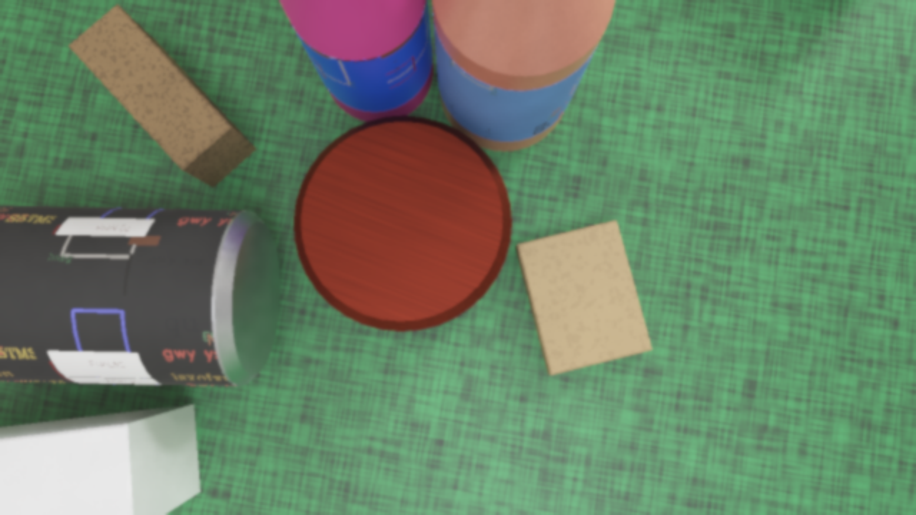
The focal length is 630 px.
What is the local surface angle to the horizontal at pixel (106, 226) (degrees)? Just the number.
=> 44
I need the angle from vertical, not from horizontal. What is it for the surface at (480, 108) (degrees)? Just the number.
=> 0
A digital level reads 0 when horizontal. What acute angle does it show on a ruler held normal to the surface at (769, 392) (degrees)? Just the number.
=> 90
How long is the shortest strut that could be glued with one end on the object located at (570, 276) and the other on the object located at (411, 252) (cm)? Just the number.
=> 0.4
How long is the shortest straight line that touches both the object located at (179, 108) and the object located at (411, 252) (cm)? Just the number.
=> 3.4
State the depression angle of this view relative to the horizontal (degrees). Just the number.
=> 84
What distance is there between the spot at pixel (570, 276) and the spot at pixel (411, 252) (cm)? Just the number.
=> 7.0
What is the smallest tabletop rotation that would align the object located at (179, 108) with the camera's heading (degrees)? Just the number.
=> 44
